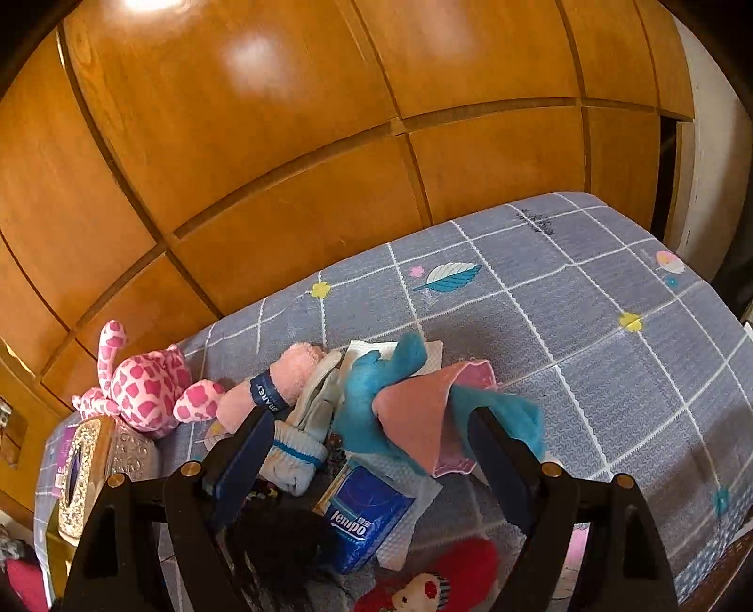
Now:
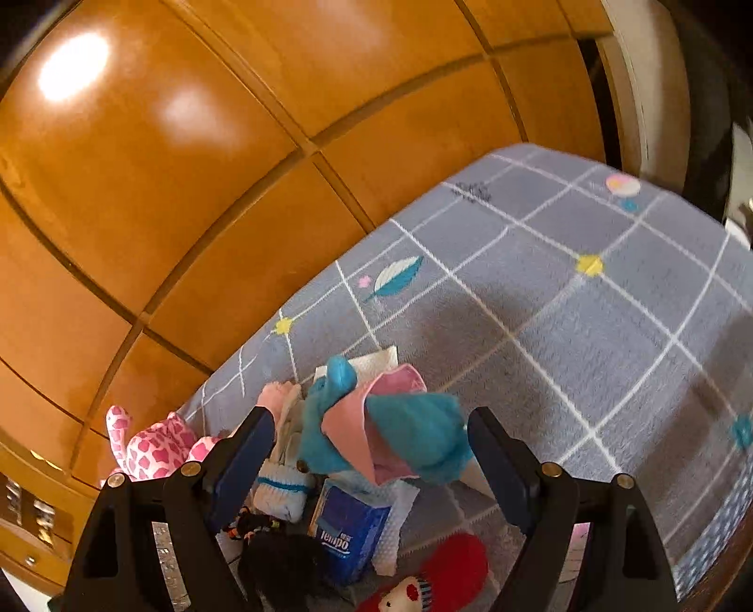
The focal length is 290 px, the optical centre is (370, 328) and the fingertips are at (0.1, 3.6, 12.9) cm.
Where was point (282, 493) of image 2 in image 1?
[294, 461]
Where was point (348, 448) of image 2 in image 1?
[404, 433]
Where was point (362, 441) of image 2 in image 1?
[431, 429]
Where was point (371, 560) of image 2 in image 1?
[377, 551]
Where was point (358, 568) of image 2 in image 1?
[365, 557]
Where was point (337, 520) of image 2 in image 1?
[357, 503]
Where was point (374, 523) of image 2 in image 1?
[398, 512]
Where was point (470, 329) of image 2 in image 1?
[517, 346]
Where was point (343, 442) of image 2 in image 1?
[398, 425]
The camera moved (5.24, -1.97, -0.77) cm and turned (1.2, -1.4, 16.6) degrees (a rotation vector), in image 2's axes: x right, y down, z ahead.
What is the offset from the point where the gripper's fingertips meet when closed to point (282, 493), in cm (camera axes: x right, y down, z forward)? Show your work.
In image 1: (294, 461)
Lens distortion: too large to triangulate
Estimated depth ≈ 20.7 cm
Right of the camera ≈ -7.3 cm
Down from the camera ≈ 13.8 cm
From the fingertips = (right, down, depth) − fingertips = (-7.3, 13.8, 20.7) − (0.1, 3.6, 12.9) = (-7.4, 10.2, 7.8) cm
Between the fingers? no
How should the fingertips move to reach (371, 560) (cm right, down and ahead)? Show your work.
In image 1: (377, 551)
Lens distortion: too large to triangulate
Estimated depth ≈ 16.2 cm
Right of the camera ≈ 0.1 cm
Down from the camera ≈ 17.0 cm
From the fingertips = (right, down, depth) − fingertips = (0.1, 17.0, 16.2) − (0.1, 3.6, 12.9) = (0.0, 13.4, 3.3) cm
Between the fingers? no
